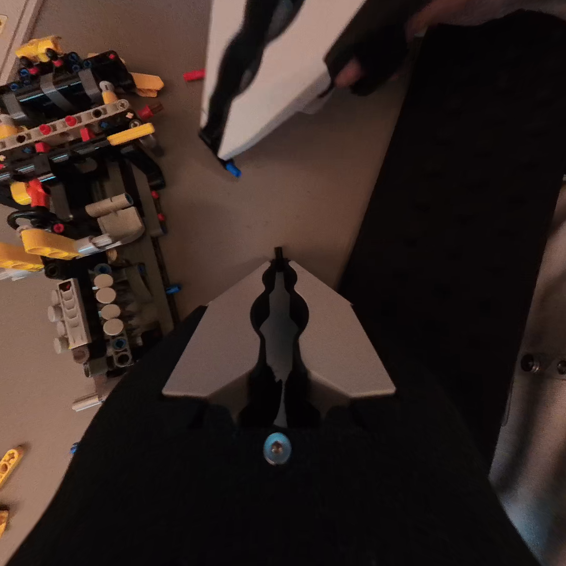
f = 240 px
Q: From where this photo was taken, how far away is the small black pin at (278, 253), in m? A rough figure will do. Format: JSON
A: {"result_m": 0.15}
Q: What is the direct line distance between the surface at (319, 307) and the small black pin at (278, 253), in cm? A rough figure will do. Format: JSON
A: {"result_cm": 7}
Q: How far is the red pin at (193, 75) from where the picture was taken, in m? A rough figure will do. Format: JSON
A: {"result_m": 0.17}
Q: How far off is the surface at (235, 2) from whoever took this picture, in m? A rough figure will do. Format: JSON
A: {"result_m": 0.10}
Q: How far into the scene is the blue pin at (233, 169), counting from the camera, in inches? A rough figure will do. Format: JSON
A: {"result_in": 6}
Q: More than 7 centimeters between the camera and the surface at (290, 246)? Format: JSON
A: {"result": true}
